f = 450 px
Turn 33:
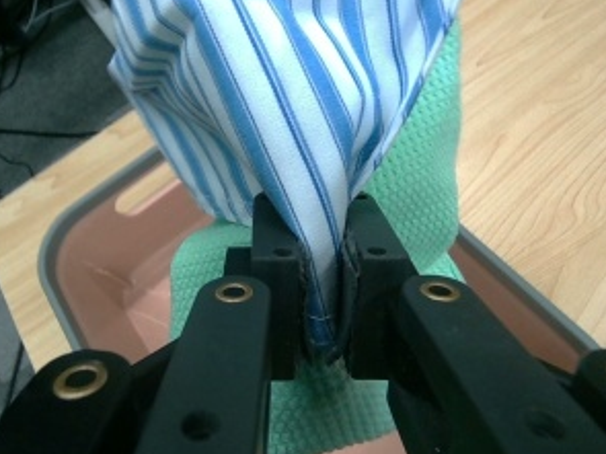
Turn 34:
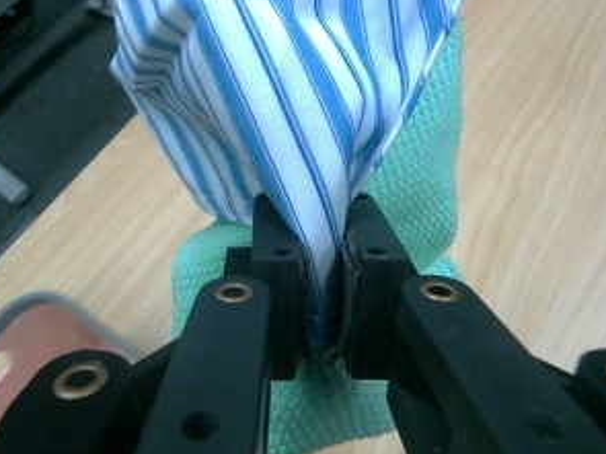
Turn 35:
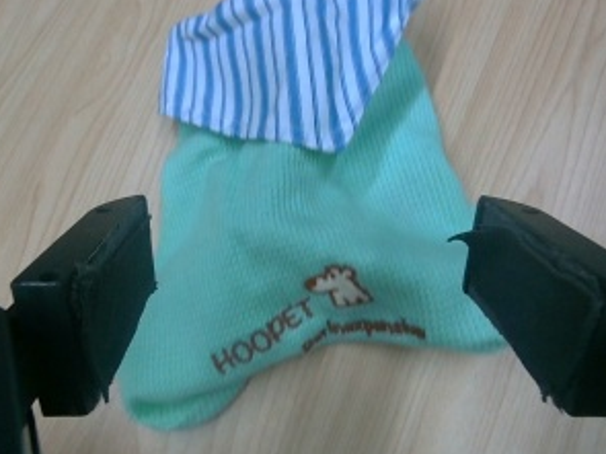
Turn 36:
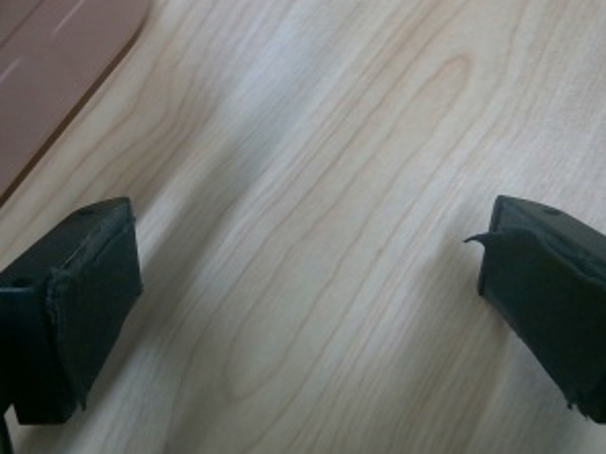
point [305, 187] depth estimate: 11.0 centimetres
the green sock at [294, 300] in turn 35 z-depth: 16.8 centimetres
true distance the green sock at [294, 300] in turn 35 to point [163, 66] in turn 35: 13.8 centimetres
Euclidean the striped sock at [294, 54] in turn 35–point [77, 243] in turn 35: 13.3 centimetres
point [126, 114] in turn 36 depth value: 11.6 centimetres
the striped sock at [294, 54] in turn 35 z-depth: 18.3 centimetres
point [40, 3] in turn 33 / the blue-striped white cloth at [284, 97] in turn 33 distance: 200.9 centimetres
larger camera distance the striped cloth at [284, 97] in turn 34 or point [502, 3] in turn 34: point [502, 3] in turn 34
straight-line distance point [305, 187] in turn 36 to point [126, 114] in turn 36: 5.2 centimetres
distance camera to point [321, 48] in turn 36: 12.1 centimetres
